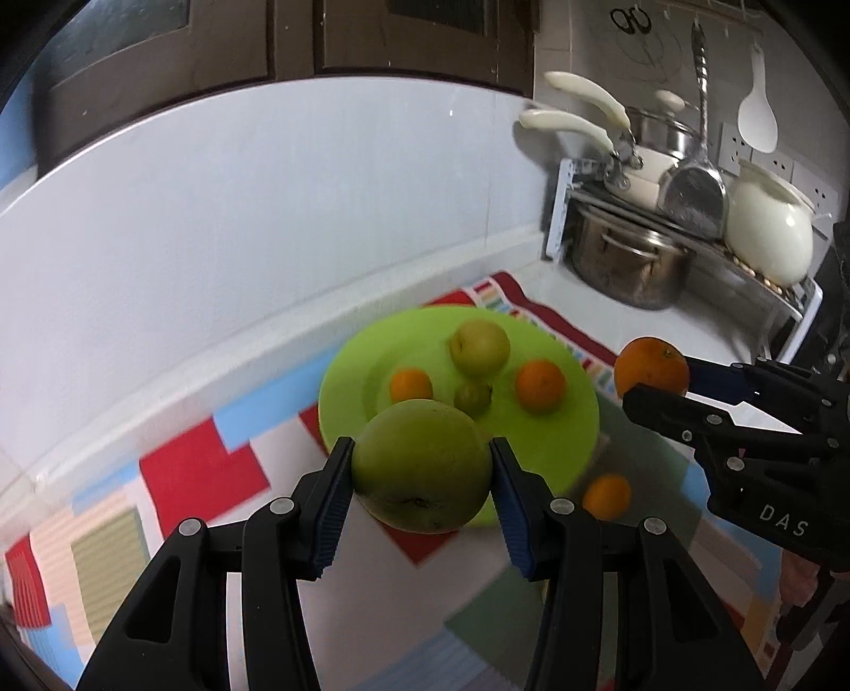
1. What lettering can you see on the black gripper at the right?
The black gripper has the letters DAS on it in white.
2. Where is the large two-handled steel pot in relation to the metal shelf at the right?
The steel pot is under the metal shelf.
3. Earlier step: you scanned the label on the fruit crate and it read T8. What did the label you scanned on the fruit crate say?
It said T8.
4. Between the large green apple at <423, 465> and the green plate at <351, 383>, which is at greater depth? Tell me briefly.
The green plate is farther.
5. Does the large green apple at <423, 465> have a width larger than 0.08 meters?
Nope.
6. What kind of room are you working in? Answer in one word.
Kitchen
